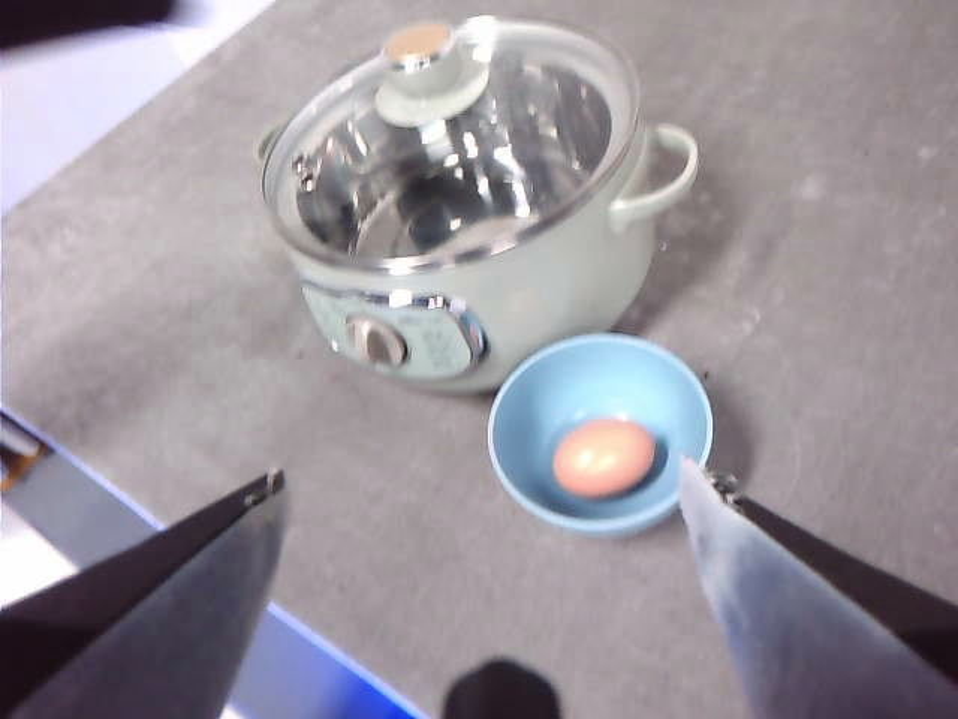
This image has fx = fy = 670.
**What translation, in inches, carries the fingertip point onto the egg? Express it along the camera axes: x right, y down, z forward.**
(2.5, 1.2, 9.4)

